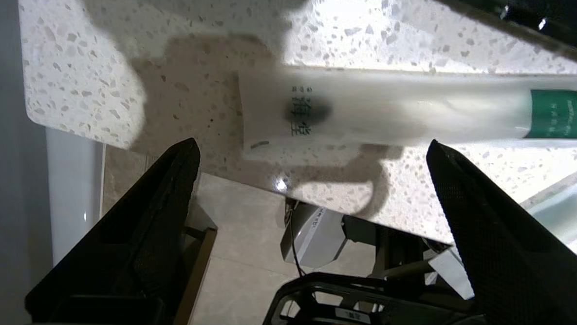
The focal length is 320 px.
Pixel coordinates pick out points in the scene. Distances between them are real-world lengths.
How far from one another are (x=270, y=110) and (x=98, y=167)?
0.413m

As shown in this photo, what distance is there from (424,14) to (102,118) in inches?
6.47

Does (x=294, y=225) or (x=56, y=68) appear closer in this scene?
(x=56, y=68)

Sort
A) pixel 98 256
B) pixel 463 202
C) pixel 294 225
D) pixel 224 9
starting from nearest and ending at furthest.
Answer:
pixel 98 256
pixel 463 202
pixel 224 9
pixel 294 225

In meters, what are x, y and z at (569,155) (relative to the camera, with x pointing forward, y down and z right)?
(0.169, -0.004, 0.150)

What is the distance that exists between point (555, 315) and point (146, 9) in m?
0.171

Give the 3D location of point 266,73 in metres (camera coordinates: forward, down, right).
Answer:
(0.151, -0.042, -0.010)

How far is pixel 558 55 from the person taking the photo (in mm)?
148

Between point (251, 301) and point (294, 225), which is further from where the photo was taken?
point (251, 301)

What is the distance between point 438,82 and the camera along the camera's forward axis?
6.02 inches

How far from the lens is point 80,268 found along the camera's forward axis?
2.80 inches

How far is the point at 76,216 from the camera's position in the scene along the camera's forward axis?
50.7 centimetres

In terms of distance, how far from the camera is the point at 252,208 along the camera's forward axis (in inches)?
50.95

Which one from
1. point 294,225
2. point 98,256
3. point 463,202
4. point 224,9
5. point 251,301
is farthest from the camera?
point 251,301

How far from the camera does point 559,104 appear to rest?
146 mm

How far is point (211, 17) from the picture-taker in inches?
5.56

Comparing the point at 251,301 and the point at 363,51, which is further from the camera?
the point at 251,301

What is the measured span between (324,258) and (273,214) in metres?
0.316

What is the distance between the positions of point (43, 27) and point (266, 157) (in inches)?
4.70

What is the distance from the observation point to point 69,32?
5.76 inches

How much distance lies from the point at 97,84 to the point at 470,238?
0.571 ft

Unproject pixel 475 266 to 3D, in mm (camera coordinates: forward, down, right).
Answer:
(96, 31, 57)

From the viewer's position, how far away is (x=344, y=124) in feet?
0.520
